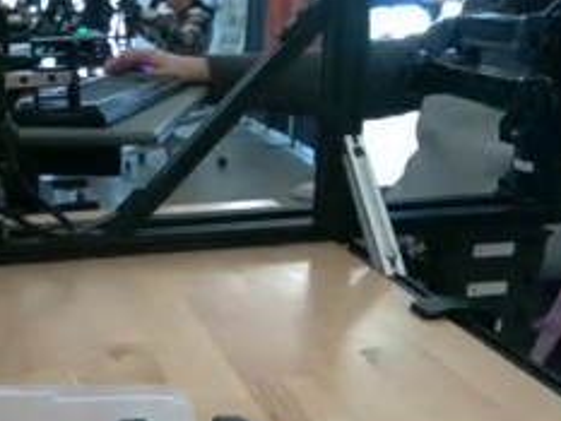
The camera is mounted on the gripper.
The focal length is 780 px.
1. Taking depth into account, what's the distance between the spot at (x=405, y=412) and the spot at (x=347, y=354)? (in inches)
3.3 inches
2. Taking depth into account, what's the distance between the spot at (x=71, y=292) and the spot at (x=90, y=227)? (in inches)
5.2 inches
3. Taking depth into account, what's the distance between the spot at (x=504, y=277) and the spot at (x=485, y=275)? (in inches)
0.9 inches
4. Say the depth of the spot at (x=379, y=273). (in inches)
28.6 inches
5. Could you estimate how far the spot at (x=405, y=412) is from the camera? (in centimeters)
48.1 centimeters
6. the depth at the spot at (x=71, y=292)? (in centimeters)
64.4 centimeters
